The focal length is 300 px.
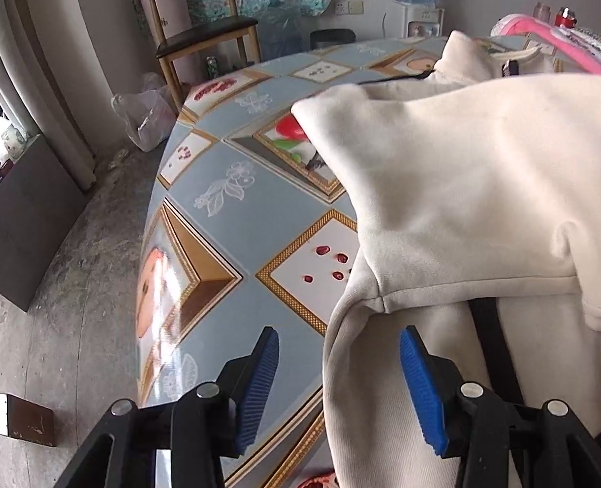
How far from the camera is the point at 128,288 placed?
0.791 m

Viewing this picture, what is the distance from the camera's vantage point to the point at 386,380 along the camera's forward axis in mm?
123

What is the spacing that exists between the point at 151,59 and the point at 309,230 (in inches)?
67.72

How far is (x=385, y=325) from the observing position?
13.7 centimetres

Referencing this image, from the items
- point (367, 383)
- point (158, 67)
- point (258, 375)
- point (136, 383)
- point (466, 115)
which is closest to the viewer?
point (258, 375)

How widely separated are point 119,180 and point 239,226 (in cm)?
122.8

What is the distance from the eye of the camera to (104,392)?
0.613m

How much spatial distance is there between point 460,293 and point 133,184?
1.257 m

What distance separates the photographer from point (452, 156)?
19.3cm

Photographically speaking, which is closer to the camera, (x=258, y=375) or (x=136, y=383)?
(x=258, y=375)

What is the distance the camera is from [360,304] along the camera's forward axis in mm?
134

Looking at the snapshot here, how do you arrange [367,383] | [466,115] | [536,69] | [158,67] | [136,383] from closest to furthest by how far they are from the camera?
[367,383] → [466,115] → [536,69] → [136,383] → [158,67]

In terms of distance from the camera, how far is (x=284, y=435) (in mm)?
122

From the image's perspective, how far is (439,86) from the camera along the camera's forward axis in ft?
0.880

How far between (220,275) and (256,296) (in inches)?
1.15

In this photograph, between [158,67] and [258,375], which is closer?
[258,375]

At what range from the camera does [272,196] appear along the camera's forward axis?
215 millimetres

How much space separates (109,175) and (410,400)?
1461mm

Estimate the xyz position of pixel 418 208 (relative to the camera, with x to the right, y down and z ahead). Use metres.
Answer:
(0.068, -0.022, 0.167)

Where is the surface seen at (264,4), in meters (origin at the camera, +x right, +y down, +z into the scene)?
(-0.249, -1.320, 1.280)

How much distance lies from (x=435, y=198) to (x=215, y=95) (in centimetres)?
31.4

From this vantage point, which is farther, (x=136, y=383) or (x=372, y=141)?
(x=136, y=383)

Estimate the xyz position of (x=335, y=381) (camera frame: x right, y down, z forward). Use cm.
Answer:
(1.4, 5.9, 12.0)
